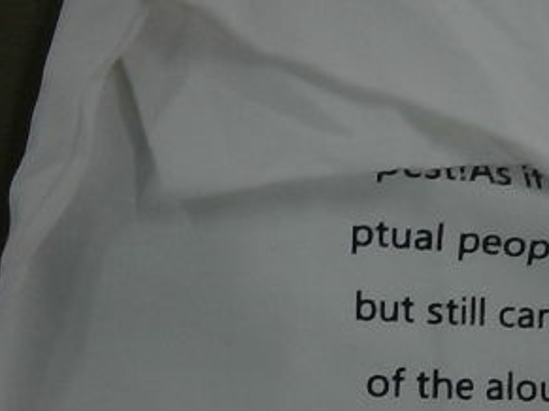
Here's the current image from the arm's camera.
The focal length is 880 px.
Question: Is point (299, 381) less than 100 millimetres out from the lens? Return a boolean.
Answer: false

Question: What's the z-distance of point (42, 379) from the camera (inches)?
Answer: around 9.3 inches

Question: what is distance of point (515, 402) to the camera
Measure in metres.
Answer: around 0.256 metres

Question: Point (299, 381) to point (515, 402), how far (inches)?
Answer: around 2.6 inches

